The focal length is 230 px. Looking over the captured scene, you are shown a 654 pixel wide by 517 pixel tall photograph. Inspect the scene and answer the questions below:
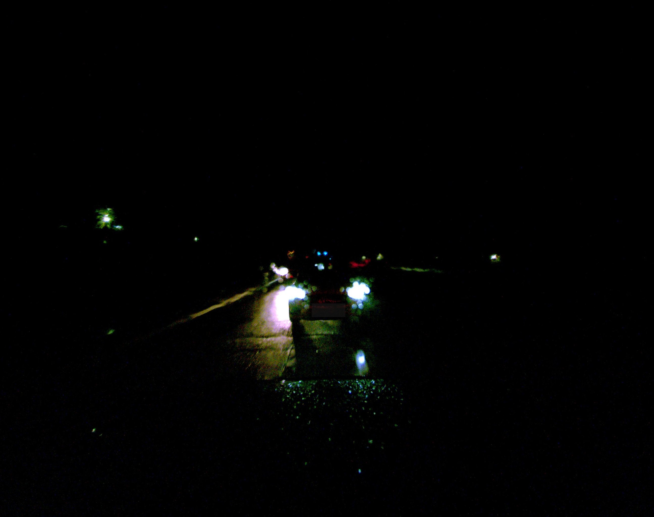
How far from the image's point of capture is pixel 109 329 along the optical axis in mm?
5832

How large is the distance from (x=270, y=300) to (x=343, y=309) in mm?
5649

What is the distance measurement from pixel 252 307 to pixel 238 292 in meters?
3.18

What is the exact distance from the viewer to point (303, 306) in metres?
4.95

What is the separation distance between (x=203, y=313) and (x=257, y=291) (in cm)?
593

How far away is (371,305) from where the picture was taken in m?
8.35

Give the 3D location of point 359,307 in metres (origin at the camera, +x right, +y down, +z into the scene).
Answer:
(0.75, 1.10, 5.42)

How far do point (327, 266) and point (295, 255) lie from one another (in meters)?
65.5

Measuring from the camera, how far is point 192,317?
675cm

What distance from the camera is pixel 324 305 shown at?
191 inches

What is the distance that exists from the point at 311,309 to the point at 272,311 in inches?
127

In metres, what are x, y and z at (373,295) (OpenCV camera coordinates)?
(2.06, 1.59, 10.54)

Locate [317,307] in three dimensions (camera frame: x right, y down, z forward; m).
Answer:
(-0.24, 1.05, 5.23)

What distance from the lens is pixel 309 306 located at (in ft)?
16.3

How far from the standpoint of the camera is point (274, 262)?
218 feet

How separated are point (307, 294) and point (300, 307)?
34 centimetres

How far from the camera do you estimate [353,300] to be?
5556 millimetres

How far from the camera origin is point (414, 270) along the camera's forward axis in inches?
849
